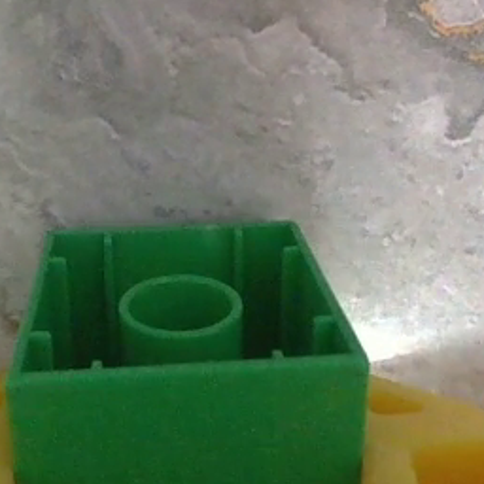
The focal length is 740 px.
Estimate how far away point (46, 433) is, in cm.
6.6
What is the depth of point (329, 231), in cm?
10.0
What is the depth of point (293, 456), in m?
0.067
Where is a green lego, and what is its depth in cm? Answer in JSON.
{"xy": [191, 369], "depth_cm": 6.6}
